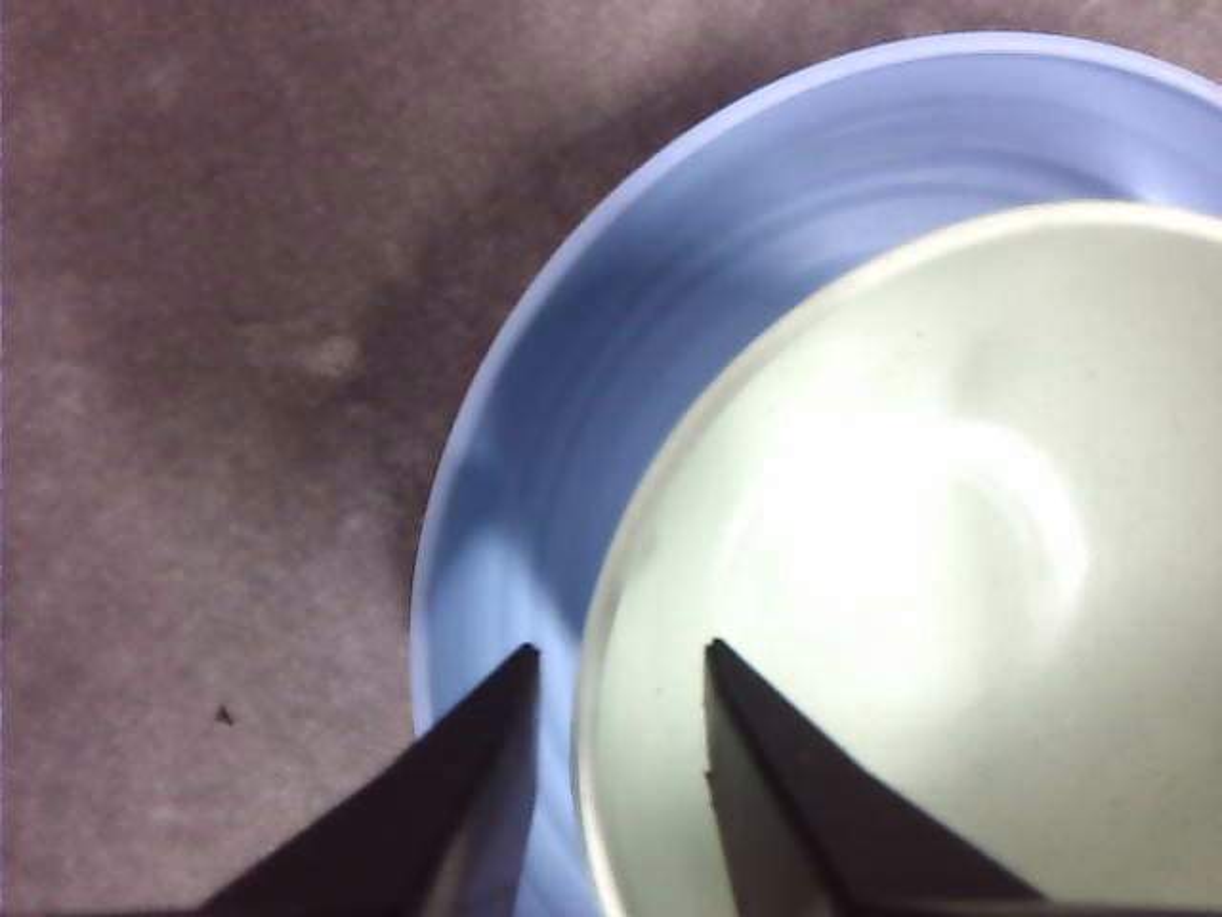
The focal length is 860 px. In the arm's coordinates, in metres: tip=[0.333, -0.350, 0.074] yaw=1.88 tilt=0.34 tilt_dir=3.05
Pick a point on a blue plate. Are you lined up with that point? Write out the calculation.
Blue plate: at (881, 144)
Going straight down, the gripper lands at: (625, 653)
Error right in the picture ~ 0.050 m
Error up in the picture ~ 0.083 m
Picture right, in the arm's axes = (cos(yaw), sin(yaw)) = (cos(1.88), sin(1.88)) = (-0.304, 0.953)
Picture up, in the arm's axes = (-sin(yaw), cos(yaw)) = (-0.953, -0.304)
Move = error right * picture right + error up * picture up = 0.050 * (-0.304, 0.953) + 0.083 * (-0.953, -0.304) = (-0.094, 0.022) m
Goal = tip + move = (0.333, -0.350) + (-0.094, 0.022) = (0.239, -0.328) m
Length of the move = sqrt((-0.094)**2 + 0.022**2) = 0.097 m
Lined up (within 0.02 m)? 0.097 >= 0.02, so no
